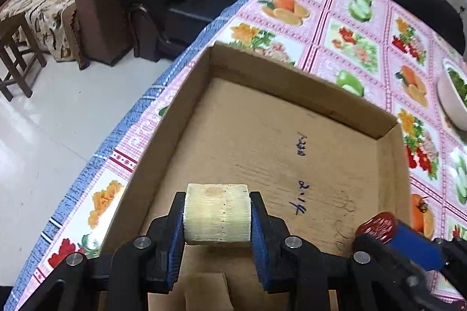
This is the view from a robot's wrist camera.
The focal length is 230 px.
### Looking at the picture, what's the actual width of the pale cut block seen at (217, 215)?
3.1 cm

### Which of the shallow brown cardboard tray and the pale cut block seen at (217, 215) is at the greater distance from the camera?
The shallow brown cardboard tray

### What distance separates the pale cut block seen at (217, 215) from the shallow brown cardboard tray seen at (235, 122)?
10.9 cm

